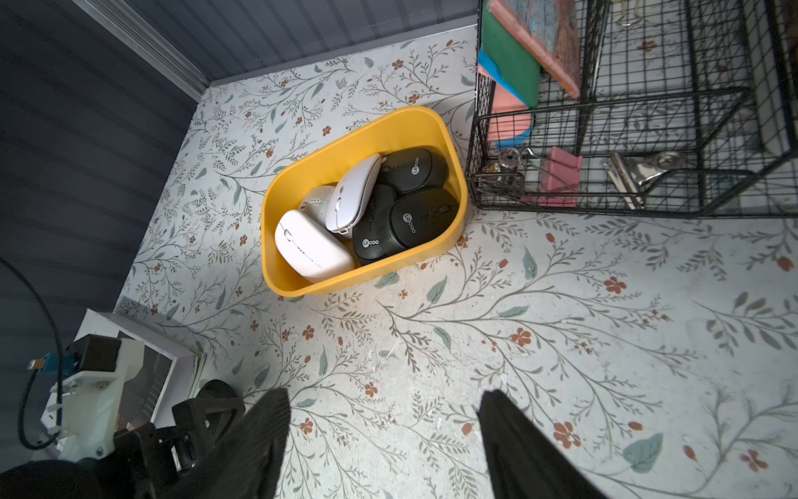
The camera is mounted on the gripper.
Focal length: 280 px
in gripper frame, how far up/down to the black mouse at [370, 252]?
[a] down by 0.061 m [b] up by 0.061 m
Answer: a
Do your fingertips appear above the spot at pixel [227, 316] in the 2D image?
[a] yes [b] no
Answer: b
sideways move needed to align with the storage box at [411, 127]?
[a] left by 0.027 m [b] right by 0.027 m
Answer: b
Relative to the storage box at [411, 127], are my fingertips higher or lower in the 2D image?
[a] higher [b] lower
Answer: b
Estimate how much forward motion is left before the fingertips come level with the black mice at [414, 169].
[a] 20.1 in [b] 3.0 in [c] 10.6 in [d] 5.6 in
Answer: c
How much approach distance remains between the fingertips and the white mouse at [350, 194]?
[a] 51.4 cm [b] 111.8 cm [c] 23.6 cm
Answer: c
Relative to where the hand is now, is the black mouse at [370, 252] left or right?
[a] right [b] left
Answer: b
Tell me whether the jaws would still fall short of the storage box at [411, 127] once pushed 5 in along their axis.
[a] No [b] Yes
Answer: b
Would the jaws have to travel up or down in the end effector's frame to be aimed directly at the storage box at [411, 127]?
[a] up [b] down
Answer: a
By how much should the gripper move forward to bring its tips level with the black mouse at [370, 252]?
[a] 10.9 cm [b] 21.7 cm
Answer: b
